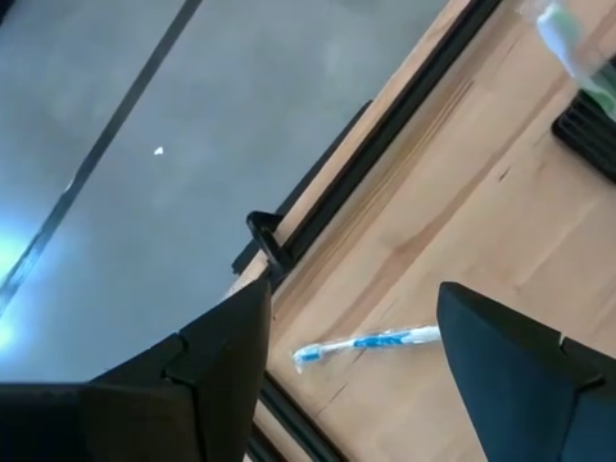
Operator: Is the point at [189, 184] further back in the scene than the blue toothbrush seen at [366, 343]? Reply YES or NO.
Robot: YES
Operator: Is the point at [529, 368] further back in the scene than the point at [17, 327]? Reply YES or NO.
Robot: NO
Operator: Is the point at [140, 322] further back in the scene than the point at [1, 235]? Reply YES or NO.
Robot: NO
